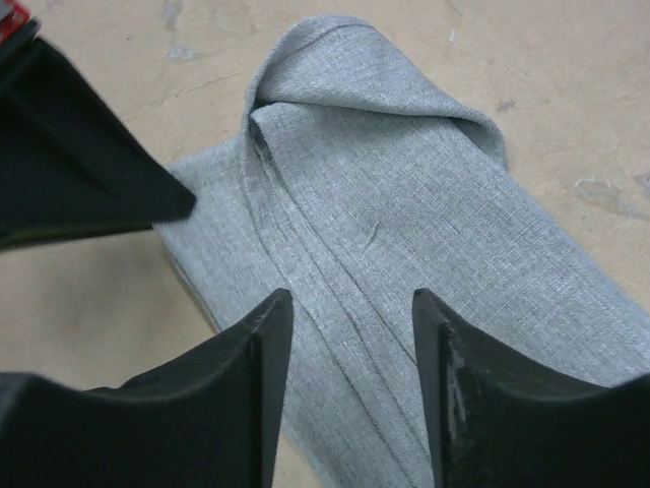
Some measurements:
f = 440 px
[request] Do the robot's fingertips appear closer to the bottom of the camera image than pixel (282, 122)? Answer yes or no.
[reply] Yes.
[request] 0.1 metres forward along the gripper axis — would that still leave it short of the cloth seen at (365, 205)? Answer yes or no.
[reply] No.
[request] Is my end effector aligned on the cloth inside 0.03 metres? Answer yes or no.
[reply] Yes.
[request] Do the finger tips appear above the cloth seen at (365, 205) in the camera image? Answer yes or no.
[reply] No.
